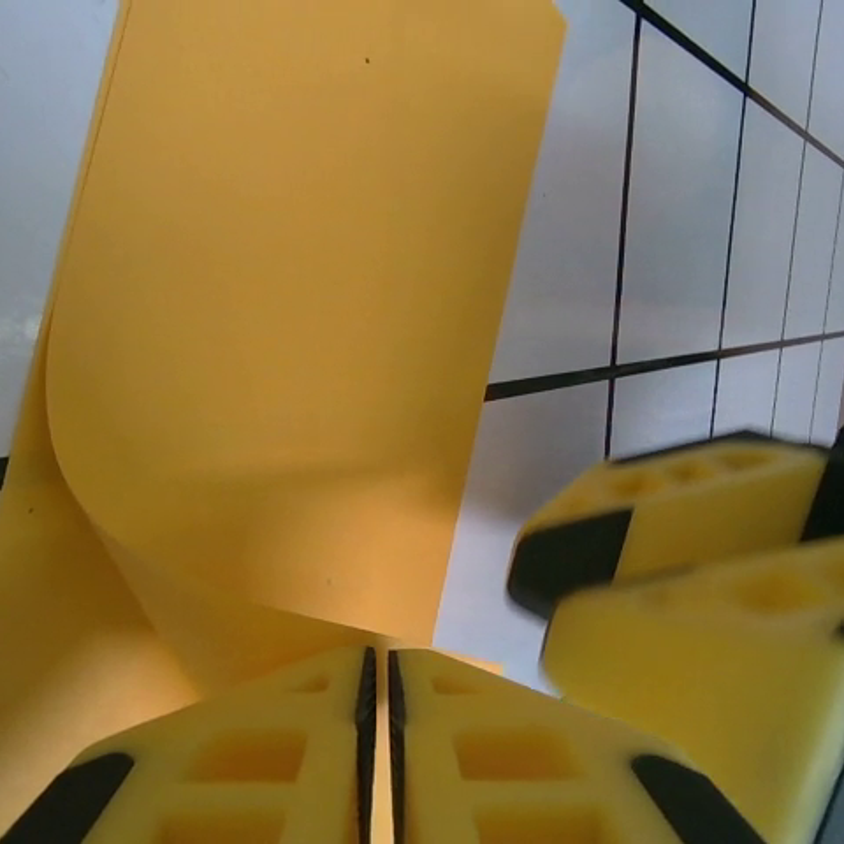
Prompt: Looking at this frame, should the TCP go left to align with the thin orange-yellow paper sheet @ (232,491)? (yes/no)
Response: yes

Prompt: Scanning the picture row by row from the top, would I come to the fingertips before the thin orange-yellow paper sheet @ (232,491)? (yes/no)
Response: No.

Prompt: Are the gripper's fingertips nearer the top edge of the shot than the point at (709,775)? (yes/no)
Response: Yes.

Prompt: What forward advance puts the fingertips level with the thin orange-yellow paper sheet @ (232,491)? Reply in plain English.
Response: For the fingertips to be even with the thin orange-yellow paper sheet @ (232,491), the arm must advance 2.5 centimetres.

